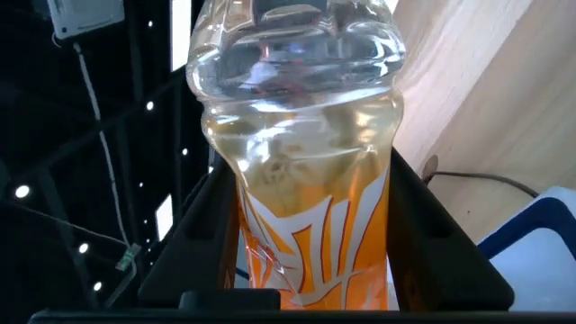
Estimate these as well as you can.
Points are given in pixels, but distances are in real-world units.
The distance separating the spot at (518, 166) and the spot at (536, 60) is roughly 12.0cm.
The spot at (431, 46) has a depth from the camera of 39.3cm.
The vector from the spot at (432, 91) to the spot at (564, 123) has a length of 19.7cm.
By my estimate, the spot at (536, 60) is 30.7cm from the camera.
